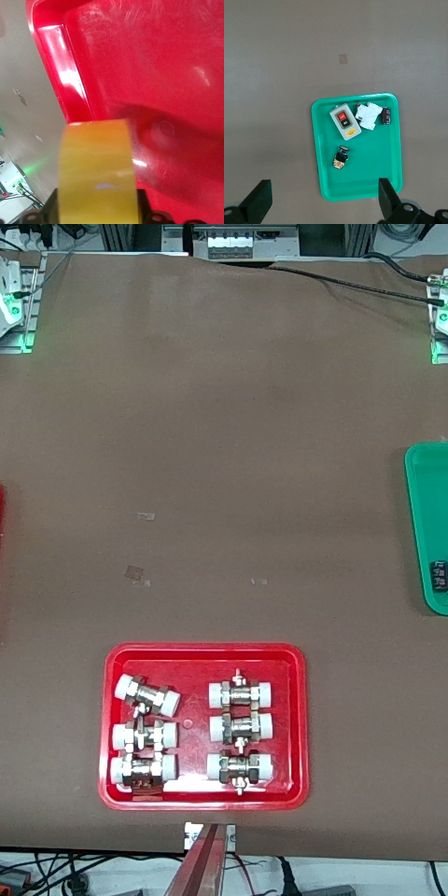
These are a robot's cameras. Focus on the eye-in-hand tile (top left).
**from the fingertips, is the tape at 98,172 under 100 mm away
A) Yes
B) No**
A

